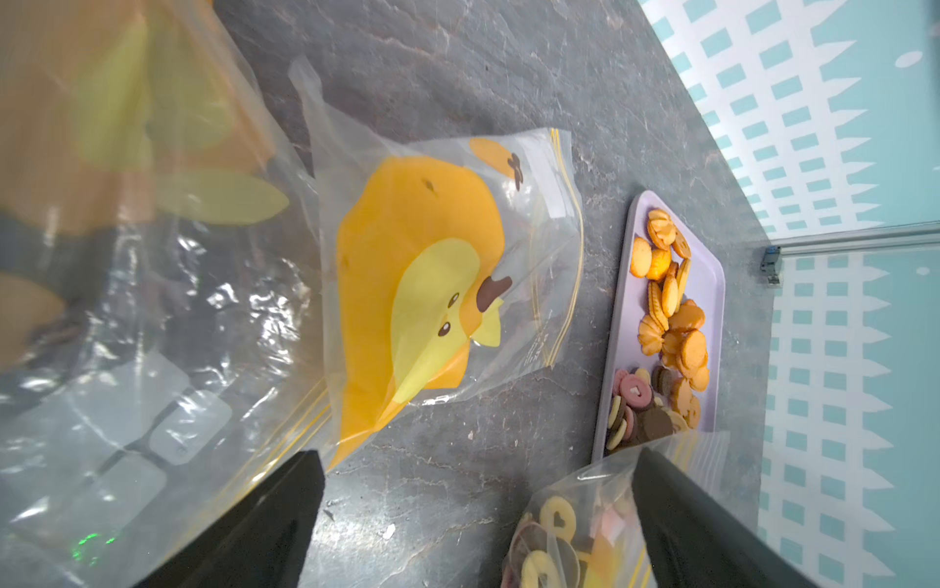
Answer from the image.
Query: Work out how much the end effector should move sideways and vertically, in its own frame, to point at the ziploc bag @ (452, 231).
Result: left: 0.3 in; up: 2.0 in
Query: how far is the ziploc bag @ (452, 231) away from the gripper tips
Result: 2.9 in
